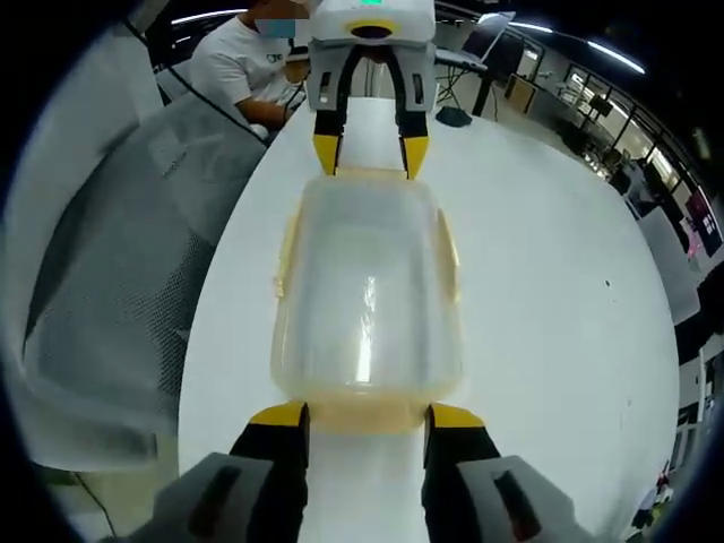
<question>If I'm looking through this camera, how far away is point (208, 445), in centimetres?</question>
<answer>14.4 cm, roughly.</answer>
<question>nearer the camera? point (436, 412) or point (308, 316)</question>
<answer>Going with point (436, 412).</answer>
<question>How much is the distance from point (502, 286) to point (436, 412), in centimetres?</question>
<answer>roughly 18.6 cm</answer>
<question>Using depth, how far is point (308, 316) from point (372, 94), in centimetres?</question>
<answer>About 193.8 cm.</answer>
<question>Out of point (372, 94) and point (304, 391), which one is the farther away?</question>
<answer>It would be point (372, 94).</answer>
<question>Need the farther of point (502, 286) and point (549, 222) from the camera.</question>
<answer>It would be point (549, 222).</answer>
<question>Let me check the distance from point (304, 391) to point (549, 222). (in centimetres)</question>
<answer>Close to 40.9 cm.</answer>
